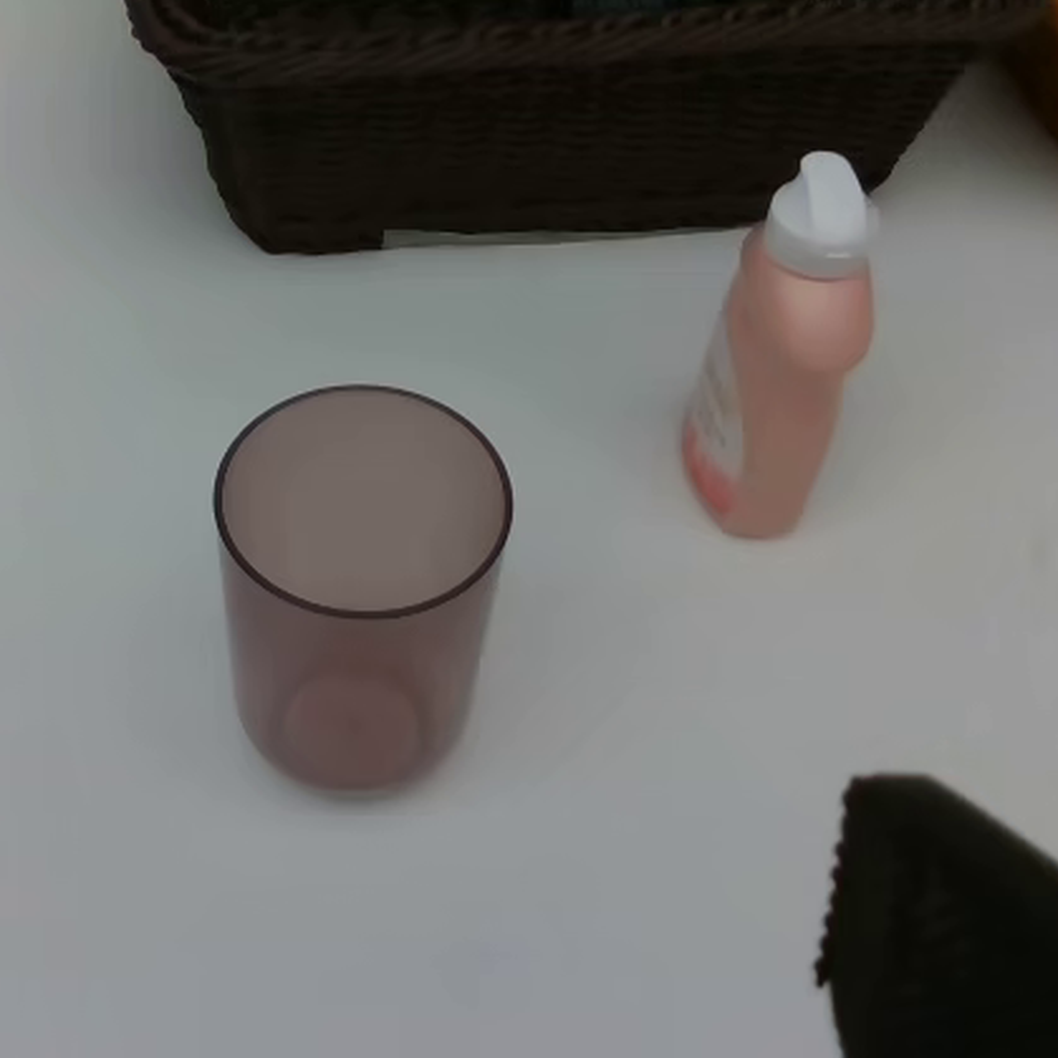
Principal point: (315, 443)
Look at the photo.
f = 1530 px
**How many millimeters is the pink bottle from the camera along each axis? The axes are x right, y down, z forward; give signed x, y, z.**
(129, -35, 413)

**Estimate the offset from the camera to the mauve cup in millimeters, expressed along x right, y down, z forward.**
(12, 15, 400)

